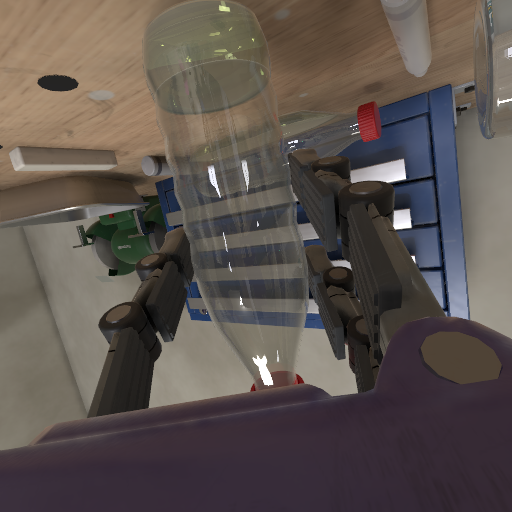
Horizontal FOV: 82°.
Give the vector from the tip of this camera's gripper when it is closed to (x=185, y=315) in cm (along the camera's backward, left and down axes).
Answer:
(-89.7, 24.7, 21.7)

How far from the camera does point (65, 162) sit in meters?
0.26

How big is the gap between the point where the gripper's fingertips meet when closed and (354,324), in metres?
0.06

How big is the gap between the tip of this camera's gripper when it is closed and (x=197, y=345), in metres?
0.98

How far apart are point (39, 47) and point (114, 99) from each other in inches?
2.51

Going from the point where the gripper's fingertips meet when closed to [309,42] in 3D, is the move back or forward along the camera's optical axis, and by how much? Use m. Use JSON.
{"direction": "forward", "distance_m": 0.020}

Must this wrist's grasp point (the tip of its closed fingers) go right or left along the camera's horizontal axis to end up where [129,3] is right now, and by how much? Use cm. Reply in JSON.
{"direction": "left", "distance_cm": 4.3}

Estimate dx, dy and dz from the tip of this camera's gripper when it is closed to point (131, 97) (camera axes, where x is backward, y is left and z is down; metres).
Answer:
(-0.043, 0.076, -0.099)

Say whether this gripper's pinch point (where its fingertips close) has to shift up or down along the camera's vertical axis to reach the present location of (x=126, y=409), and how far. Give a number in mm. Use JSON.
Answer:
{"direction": "down", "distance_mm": 44}

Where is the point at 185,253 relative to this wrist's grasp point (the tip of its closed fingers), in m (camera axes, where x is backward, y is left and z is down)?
(-0.001, 0.030, 0.003)

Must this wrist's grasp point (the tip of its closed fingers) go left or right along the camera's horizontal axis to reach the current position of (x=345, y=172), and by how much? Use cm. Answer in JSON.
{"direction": "right", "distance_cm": 3.9}

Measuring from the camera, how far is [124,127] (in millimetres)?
242

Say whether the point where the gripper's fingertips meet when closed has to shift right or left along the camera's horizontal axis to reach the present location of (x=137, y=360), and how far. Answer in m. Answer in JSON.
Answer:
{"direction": "left", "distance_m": 0.032}

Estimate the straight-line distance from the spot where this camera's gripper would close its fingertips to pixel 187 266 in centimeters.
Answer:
3.0

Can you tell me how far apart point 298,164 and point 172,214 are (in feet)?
1.48

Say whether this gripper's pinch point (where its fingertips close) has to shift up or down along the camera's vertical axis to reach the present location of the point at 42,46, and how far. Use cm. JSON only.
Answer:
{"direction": "up", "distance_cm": 8.6}

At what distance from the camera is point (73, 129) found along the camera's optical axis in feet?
0.73

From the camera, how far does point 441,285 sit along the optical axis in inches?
14.39

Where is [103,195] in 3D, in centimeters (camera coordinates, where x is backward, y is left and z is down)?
(-40.1, 21.0, -8.3)
